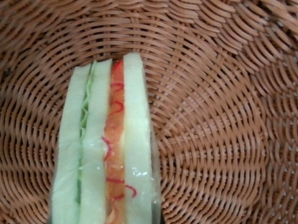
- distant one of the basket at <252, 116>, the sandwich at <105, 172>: basket
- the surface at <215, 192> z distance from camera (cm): 21.1
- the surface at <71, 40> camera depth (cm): 19.1
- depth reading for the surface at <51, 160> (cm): 21.2
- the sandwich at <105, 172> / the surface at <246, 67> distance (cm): 12.4
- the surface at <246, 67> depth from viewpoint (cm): 19.0
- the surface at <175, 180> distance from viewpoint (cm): 21.3
